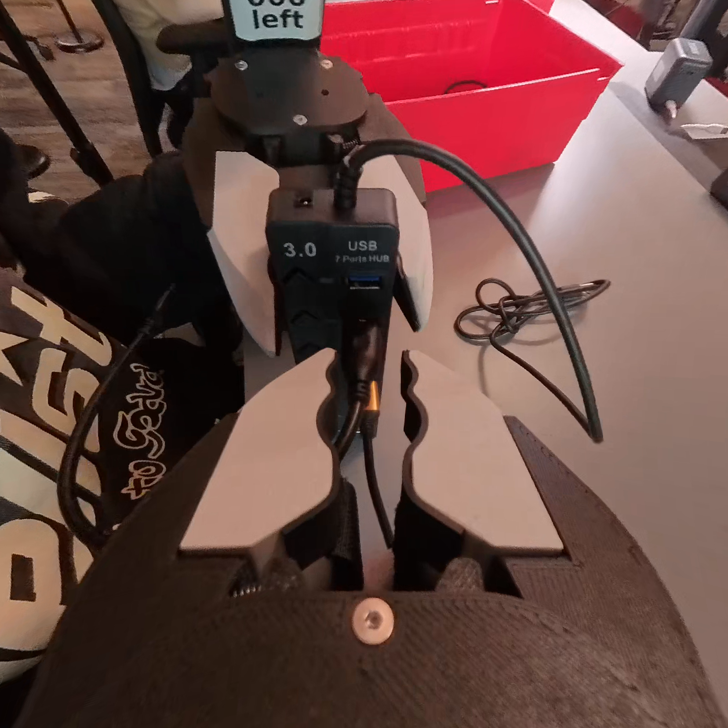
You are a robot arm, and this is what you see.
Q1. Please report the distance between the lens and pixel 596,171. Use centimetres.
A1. about 44.8 centimetres

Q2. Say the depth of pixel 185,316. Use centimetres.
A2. about 34.3 centimetres

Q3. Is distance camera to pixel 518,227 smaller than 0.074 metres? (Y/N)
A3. N

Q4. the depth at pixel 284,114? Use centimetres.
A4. about 16.4 centimetres

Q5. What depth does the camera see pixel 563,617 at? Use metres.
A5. about 0.052 metres

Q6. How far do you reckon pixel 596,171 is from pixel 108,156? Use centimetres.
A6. about 199.0 centimetres

